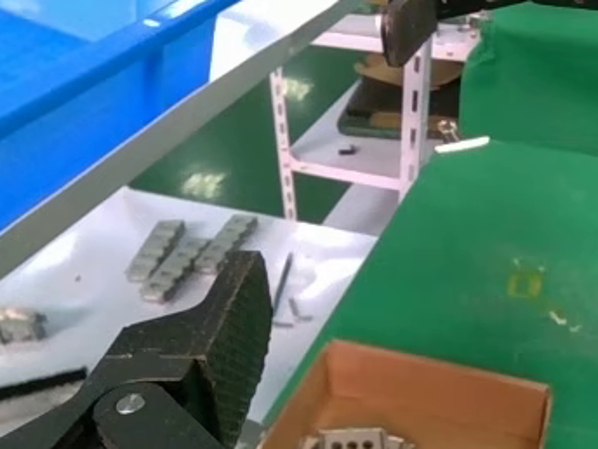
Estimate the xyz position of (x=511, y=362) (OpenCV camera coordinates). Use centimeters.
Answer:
(18.4, 12.0, 63.6)

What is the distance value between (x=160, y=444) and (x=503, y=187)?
2.697 ft

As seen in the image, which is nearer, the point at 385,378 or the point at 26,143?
the point at 26,143

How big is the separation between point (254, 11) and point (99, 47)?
231 millimetres

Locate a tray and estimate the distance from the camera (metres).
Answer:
(65, 147), 0.380 metres

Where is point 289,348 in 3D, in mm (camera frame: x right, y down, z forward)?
(-7, 135, 845)

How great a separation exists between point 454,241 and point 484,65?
27.43 inches

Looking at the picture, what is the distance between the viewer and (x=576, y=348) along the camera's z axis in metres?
0.64

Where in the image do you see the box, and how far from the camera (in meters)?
[484,406], 0.568 meters

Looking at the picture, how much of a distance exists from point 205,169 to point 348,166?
27.58 inches

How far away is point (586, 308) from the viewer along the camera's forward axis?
0.68 meters

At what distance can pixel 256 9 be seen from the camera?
0.59 metres

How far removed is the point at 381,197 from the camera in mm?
2235

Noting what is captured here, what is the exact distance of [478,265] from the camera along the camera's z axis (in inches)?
29.82

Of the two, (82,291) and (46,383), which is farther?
(82,291)

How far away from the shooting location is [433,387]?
0.58m

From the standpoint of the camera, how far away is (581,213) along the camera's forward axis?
2.688 ft

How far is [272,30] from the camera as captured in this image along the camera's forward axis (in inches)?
21.96

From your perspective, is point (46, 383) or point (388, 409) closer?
point (388, 409)
